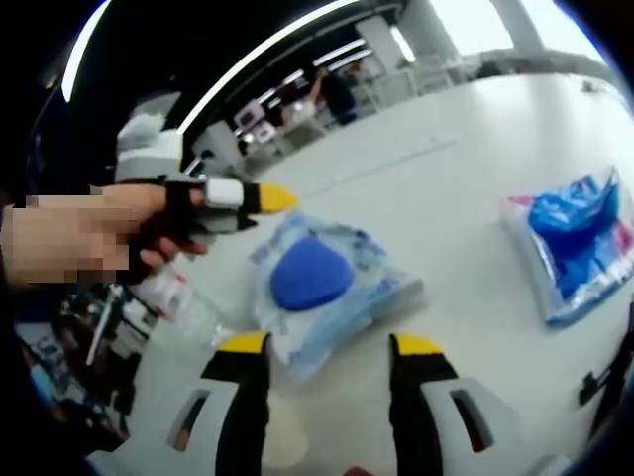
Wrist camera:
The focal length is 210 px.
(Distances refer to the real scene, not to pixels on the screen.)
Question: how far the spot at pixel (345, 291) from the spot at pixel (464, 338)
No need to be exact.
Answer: 4 in.

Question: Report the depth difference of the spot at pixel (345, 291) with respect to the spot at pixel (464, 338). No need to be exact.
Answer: 3 in.

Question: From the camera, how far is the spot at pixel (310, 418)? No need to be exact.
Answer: 4 in.

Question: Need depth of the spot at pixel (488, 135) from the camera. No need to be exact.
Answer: 8 in.

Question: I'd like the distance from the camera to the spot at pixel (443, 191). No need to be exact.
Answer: 8 in.

